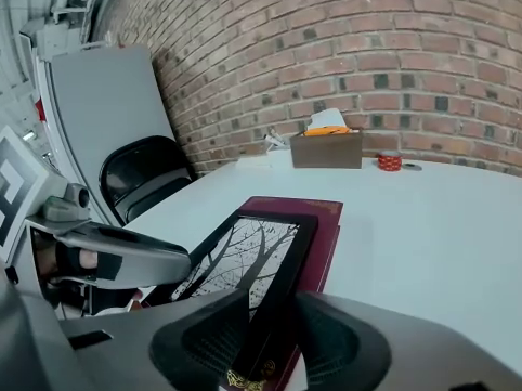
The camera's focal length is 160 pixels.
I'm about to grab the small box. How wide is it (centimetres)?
Approx. 8.6 centimetres.
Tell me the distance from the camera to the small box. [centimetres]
Approx. 39.9 centimetres.
